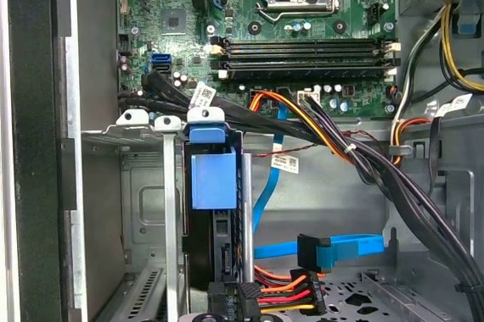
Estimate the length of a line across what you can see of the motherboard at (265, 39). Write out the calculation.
True size ≈ 24.0 cm
Endpoints: (119, 39), (395, 39)
Apparent size = 395 - 119 = 276 px
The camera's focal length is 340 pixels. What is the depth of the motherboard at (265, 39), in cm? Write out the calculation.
Distance = focal length · true size / apparent size = 340 · 24.0 / 276 = 29.6 cm
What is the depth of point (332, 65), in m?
0.289
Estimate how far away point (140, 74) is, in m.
0.298
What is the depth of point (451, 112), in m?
0.228
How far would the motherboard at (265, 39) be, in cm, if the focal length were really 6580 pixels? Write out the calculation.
Distance = focal length · true size / apparent size = 6580 · 24.0 / 276 = 572.2 cm
